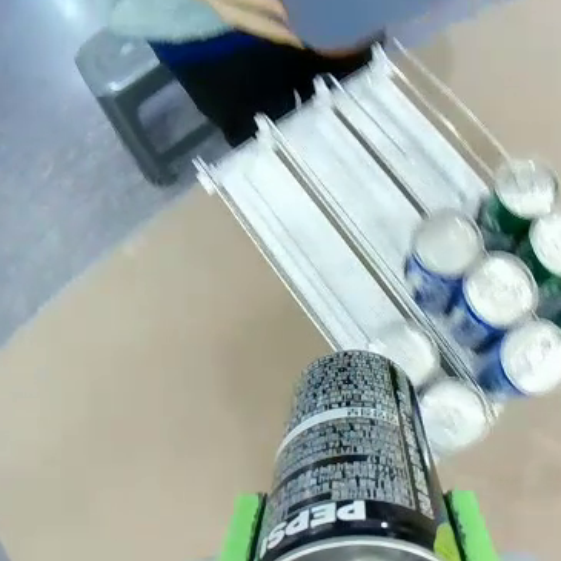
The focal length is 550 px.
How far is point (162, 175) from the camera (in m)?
1.489
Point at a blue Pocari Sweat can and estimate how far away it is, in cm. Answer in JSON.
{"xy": [446, 243], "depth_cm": 39.1}
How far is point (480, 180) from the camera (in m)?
0.535
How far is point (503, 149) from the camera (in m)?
0.545
